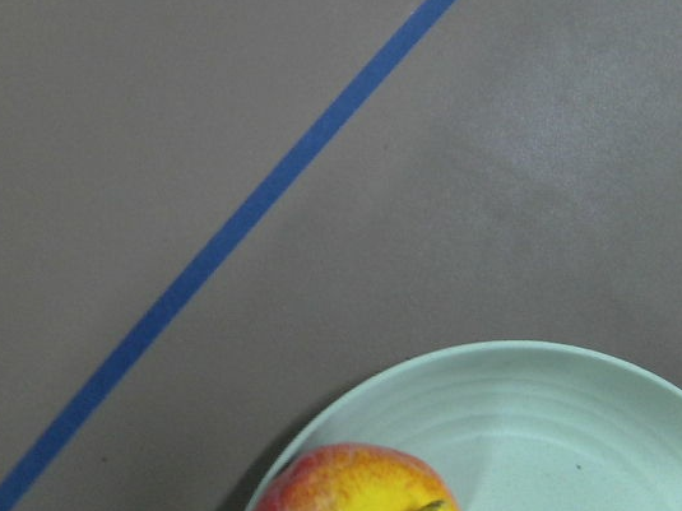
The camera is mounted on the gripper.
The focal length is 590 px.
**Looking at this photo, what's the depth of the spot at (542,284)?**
roughly 25.4 centimetres

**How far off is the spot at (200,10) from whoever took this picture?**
roughly 25.7 centimetres

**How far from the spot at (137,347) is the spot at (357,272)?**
roughly 9.7 centimetres

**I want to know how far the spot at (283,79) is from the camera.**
roughly 25.7 centimetres

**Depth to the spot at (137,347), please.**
roughly 24.6 centimetres

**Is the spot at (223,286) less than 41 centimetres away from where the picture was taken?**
yep

